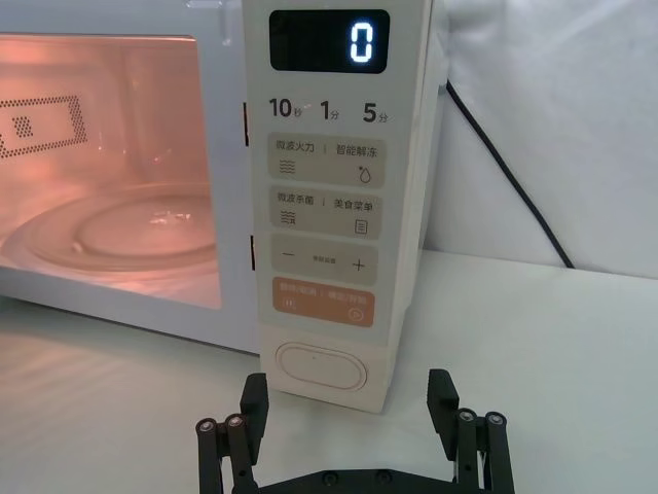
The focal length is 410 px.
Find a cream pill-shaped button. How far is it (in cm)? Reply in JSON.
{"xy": [321, 368], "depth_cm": 24.7}
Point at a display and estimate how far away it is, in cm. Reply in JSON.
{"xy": [329, 42], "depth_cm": 17.2}
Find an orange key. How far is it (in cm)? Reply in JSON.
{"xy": [324, 301], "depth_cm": 22.5}
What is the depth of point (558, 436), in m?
0.254
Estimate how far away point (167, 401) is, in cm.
27.1
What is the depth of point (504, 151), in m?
0.439
